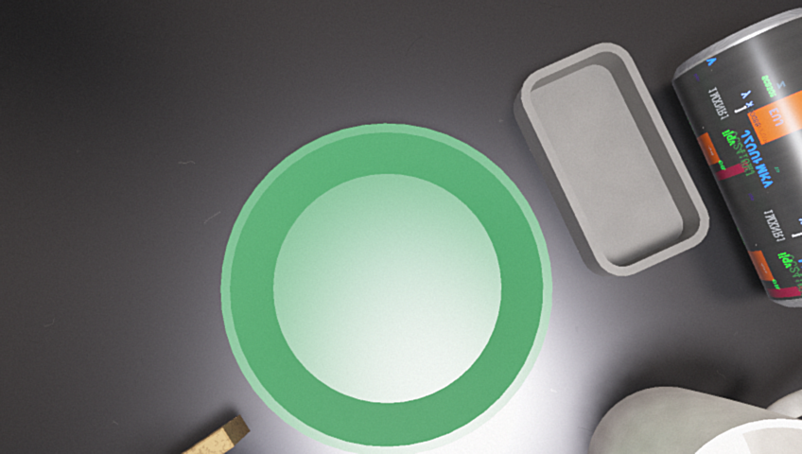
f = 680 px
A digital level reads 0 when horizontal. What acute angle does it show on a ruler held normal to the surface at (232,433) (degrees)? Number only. 1
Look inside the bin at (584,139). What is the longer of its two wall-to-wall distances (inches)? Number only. 3.9
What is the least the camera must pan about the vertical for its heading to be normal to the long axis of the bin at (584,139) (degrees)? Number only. 66
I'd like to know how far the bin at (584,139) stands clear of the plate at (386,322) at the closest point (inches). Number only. 0.6
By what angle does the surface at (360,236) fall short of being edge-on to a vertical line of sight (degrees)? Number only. 90
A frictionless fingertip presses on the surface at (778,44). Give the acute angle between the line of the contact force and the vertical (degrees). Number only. 8
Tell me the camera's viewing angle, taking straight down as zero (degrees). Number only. 5
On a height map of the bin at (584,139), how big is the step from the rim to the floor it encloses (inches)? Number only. 0.8
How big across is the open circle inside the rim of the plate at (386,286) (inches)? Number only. 5.9
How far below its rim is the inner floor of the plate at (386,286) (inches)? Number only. 0.6
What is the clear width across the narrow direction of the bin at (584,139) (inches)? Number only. 1.9
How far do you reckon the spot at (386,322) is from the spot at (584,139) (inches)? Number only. 5.4
